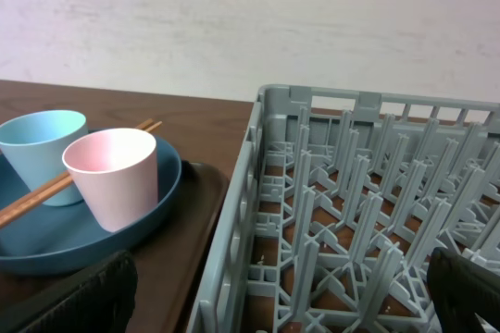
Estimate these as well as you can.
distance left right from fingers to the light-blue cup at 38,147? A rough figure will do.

Left 21 cm.

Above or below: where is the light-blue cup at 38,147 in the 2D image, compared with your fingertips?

Above.

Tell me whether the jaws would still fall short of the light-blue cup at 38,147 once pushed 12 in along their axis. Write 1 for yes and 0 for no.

0

